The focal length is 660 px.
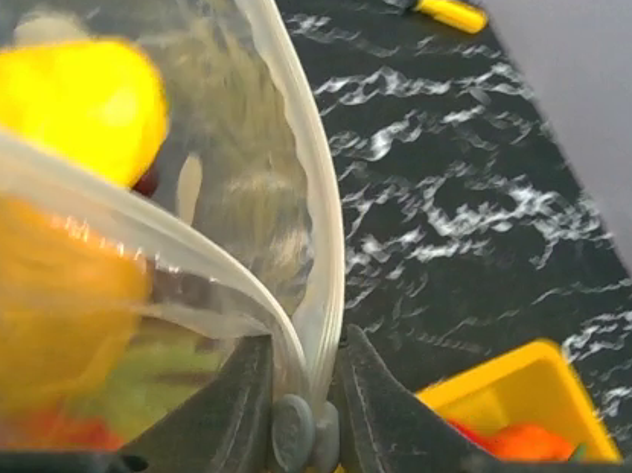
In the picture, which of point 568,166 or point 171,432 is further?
point 568,166

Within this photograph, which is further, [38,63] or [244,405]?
[38,63]

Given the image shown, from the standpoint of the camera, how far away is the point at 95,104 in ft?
0.658

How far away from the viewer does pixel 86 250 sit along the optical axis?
0.520 ft

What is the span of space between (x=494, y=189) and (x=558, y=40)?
0.195 meters

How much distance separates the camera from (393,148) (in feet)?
1.797

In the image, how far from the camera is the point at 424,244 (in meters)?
0.511

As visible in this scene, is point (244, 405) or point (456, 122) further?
point (456, 122)

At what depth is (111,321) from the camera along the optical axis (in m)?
0.160

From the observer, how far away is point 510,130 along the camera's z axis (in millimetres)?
641

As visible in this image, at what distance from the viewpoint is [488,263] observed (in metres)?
0.534

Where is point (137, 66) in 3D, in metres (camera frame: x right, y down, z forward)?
(-0.058, -0.055, 0.216)

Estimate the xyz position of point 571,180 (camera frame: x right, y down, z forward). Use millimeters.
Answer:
(252, -55, 652)

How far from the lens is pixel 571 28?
2.144 feet

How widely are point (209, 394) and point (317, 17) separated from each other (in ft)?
1.736

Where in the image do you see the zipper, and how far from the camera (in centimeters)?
(302, 440), 11.3 centimeters

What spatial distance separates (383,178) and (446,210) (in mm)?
62

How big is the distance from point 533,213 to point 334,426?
0.522m
